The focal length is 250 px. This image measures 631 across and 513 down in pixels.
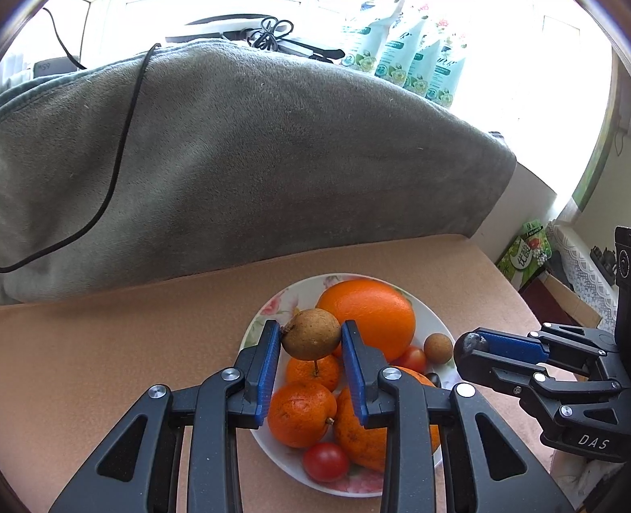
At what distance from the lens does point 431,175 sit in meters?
0.242

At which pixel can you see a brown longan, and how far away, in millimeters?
[312, 333], 108 millimeters

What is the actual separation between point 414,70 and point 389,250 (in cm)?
33.3

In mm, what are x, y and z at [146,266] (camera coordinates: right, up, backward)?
(-129, -7, -158)

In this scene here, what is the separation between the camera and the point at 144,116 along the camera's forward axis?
0.103 meters

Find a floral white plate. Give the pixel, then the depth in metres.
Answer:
(271, 314), 0.177 metres

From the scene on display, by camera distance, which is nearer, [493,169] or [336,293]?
[336,293]

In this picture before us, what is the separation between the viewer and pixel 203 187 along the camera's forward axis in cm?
14.1

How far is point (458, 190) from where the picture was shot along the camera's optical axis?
0.935 ft

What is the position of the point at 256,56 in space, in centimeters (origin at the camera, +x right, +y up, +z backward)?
(-3.6, 12.8, -11.7)

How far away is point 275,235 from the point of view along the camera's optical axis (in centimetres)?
20.8

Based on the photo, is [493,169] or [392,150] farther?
[493,169]

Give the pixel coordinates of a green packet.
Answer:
(524, 253)

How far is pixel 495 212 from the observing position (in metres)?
0.419

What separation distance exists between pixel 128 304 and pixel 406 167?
28.7 cm

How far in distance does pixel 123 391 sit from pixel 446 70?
2.079 feet

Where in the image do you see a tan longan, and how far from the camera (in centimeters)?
(437, 347), 17.2 centimeters

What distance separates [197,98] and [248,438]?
21.6 centimetres

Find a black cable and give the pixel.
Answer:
(118, 156)

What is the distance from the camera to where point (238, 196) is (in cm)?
15.9

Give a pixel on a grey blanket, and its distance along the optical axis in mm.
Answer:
(255,156), 145 mm

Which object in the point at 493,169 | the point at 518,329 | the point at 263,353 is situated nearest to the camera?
the point at 263,353

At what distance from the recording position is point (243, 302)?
202 millimetres
